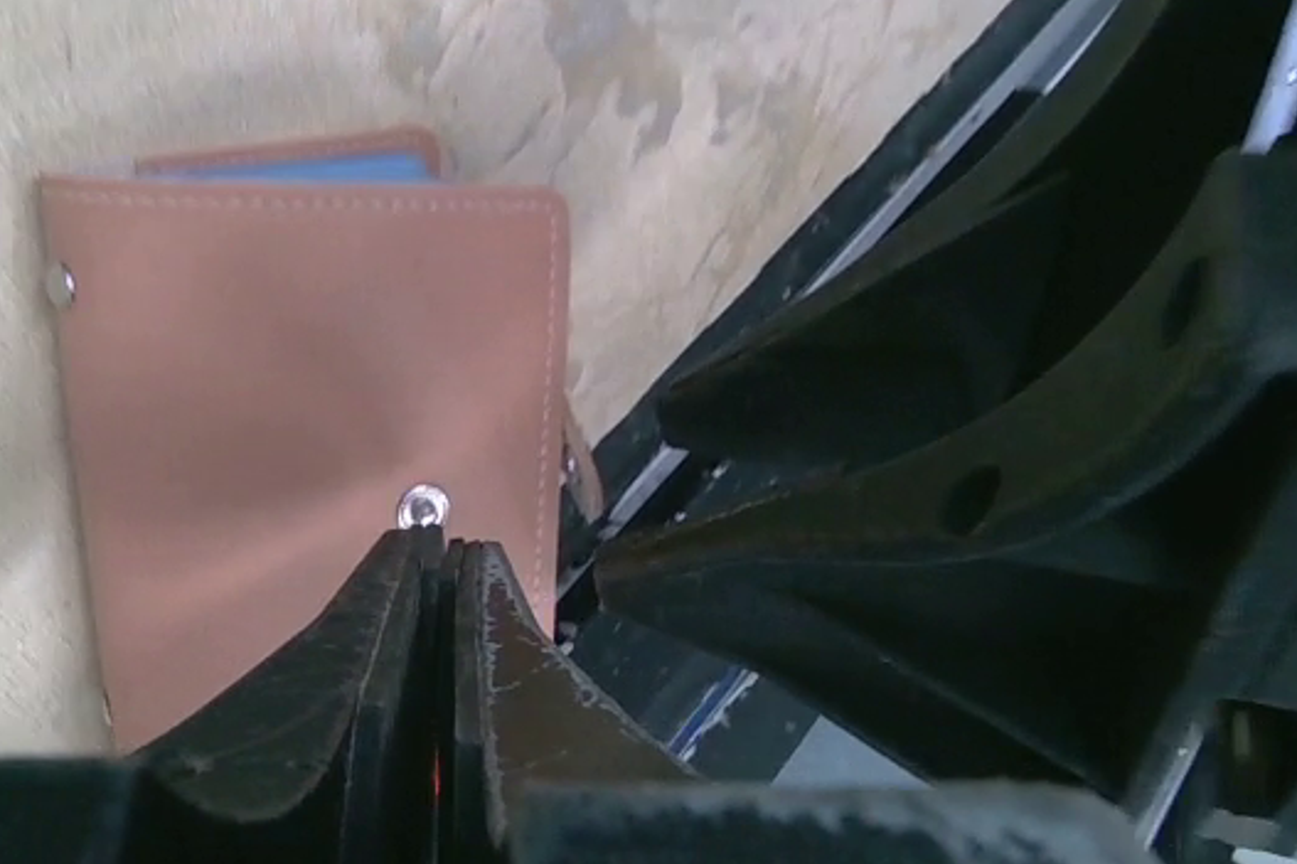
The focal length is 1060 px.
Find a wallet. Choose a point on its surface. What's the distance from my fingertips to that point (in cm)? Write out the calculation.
Where the fingertips would meet: at (444, 555), depth ≈ 14.8 cm
Wallet: at (306, 422), depth ≈ 16.5 cm
Forward = object depth - fingertip depth = 16.5 - 14.8 = 1.7 cm
Right of the fingertips ≈ -2.2 cm
Down from the fingertips ≈ -1.8 cm
Distance = √(forward² + right² + down²) = √(1.7² + (-2.2)² + (-1.8)²) = 3.3 cm
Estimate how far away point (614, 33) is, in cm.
22.6
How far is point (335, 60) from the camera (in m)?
0.183
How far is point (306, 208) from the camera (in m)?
0.156
